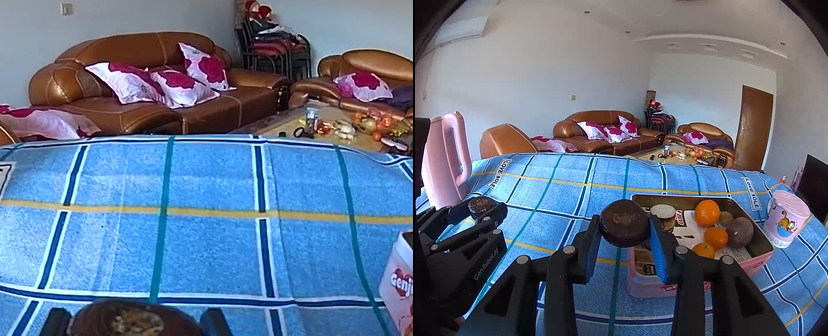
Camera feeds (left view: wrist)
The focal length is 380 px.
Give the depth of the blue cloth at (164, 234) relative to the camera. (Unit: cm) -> approximately 27.5 centimeters
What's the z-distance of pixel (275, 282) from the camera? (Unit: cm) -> approximately 25.1 centimeters
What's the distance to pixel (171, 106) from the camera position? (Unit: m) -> approximately 2.327 meters
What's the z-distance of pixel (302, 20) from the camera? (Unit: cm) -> approximately 399.1 centimeters
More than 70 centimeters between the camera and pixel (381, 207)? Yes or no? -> no
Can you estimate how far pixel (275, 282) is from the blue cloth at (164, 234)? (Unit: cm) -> approximately 9.0 centimeters
